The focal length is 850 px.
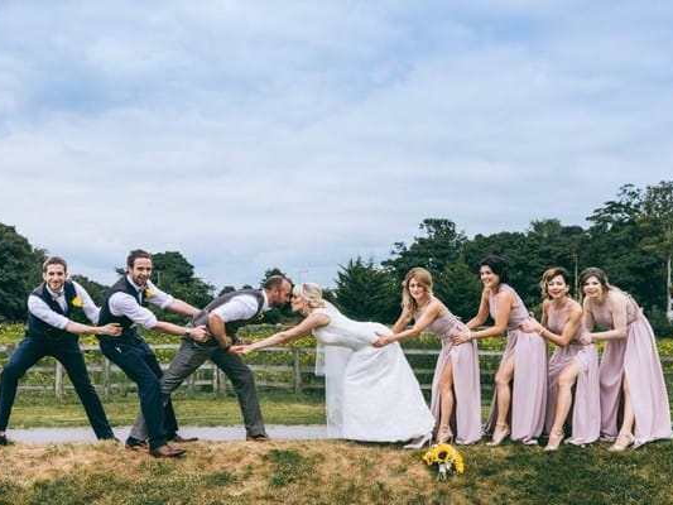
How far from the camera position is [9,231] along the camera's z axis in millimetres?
78058

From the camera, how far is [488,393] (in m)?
21.6

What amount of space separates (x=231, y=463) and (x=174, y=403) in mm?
10584

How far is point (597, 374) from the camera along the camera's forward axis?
10714mm

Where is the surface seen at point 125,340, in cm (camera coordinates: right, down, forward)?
(-242, 101, 973)

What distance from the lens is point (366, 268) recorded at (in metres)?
55.2

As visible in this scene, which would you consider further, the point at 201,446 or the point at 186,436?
the point at 186,436

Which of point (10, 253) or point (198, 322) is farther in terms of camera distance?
point (10, 253)

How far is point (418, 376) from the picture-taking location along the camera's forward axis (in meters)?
21.3

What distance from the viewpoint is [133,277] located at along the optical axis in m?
9.63

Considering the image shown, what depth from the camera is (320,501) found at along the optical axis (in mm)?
9186

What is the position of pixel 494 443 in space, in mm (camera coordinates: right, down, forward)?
(1946, 2359, 10535)

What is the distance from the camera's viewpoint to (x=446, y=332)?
10744 millimetres

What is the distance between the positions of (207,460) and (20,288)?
71161 mm

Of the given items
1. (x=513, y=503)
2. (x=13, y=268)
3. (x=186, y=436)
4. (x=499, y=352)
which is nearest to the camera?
(x=513, y=503)

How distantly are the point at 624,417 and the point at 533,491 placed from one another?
1.98m

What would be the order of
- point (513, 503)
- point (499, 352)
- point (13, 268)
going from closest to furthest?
point (513, 503), point (499, 352), point (13, 268)

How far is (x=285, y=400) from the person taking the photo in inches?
817

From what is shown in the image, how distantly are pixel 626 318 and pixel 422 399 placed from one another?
2755 millimetres

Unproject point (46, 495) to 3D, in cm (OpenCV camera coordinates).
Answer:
(-314, 263, 917)

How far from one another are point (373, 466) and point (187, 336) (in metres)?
2.61

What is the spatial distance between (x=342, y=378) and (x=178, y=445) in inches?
83.9
